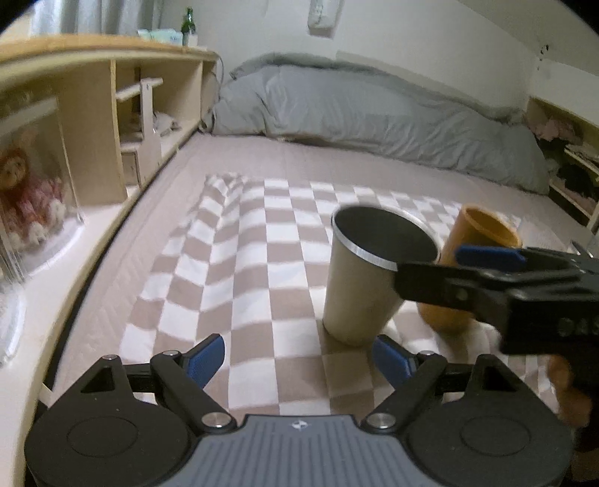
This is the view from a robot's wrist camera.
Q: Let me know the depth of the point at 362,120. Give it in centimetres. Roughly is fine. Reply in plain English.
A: Relative to the camera, the point at 362,120 sits at a depth of 94 centimetres.
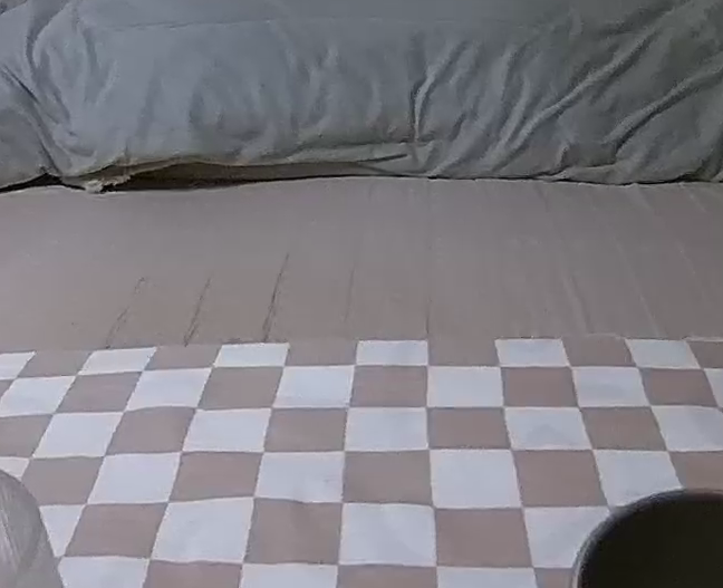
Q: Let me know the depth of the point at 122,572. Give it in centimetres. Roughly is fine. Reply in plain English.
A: Relative to the camera, the point at 122,572 sits at a depth of 32 centimetres.
